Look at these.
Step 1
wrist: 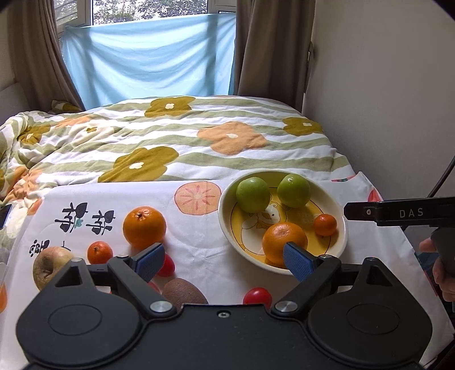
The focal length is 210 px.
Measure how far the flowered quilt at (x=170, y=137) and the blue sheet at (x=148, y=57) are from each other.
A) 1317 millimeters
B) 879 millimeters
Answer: B
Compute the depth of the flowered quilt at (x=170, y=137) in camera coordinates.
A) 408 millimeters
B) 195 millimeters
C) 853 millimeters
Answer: C
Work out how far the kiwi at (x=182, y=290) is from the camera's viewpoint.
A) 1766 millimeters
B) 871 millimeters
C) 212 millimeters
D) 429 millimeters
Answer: C
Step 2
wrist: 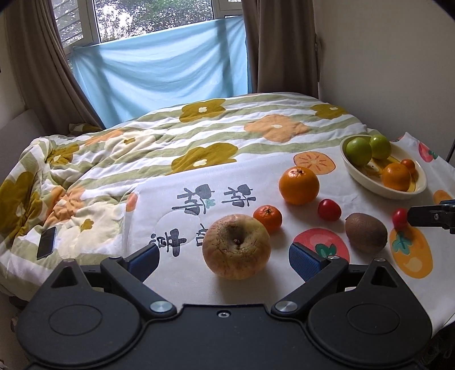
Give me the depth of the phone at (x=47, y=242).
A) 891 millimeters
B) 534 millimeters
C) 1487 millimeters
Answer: B
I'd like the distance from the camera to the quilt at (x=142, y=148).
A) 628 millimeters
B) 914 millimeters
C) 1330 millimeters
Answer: B
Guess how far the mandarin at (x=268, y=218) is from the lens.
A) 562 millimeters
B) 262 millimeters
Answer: B
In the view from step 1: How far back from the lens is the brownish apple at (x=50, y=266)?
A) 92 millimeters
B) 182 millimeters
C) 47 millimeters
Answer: B
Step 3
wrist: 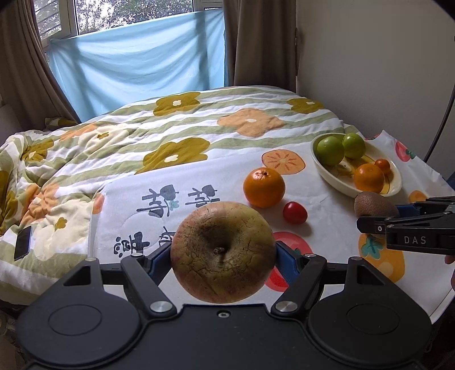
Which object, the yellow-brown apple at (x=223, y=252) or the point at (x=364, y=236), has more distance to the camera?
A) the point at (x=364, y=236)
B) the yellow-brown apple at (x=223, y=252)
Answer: A
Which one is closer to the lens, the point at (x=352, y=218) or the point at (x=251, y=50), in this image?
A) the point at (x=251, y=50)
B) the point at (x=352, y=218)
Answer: B
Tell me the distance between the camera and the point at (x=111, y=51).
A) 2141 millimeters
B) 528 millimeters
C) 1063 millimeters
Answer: C
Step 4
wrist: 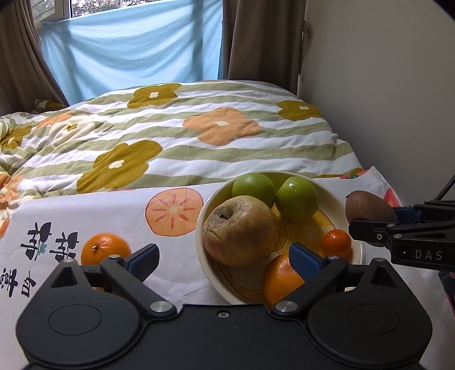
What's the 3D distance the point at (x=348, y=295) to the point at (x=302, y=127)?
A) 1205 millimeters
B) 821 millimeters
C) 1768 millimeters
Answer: B
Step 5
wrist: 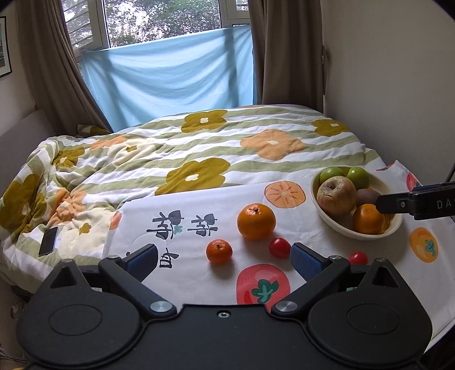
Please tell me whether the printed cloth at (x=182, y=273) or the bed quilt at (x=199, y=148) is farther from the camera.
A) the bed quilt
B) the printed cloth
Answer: A
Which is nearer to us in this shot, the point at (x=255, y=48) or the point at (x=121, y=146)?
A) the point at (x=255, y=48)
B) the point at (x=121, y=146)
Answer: B
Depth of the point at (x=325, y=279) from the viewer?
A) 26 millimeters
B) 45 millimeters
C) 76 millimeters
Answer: C
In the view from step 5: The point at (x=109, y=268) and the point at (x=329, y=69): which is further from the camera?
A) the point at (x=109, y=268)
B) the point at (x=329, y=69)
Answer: B
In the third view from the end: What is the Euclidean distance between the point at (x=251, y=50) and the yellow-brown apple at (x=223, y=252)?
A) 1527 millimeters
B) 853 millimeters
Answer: A
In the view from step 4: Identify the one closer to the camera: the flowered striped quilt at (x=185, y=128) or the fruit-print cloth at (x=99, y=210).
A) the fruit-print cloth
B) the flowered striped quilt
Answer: A
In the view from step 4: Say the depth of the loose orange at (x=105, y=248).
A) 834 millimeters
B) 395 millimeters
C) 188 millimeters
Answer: C
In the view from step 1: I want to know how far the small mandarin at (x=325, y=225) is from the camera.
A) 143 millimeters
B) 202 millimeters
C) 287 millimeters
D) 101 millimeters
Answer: C
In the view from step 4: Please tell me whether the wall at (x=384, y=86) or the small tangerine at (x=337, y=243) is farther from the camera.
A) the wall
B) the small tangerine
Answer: A
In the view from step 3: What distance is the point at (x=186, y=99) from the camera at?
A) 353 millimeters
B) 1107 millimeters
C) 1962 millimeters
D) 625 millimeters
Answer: B
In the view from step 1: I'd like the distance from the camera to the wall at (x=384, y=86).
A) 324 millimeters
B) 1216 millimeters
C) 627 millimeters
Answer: C
